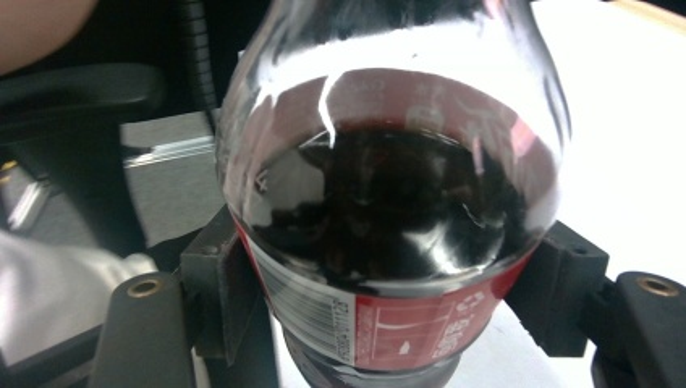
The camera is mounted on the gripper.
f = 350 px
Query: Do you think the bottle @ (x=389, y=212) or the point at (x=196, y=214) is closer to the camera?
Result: the bottle @ (x=389, y=212)
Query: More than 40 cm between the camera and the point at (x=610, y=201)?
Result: nope
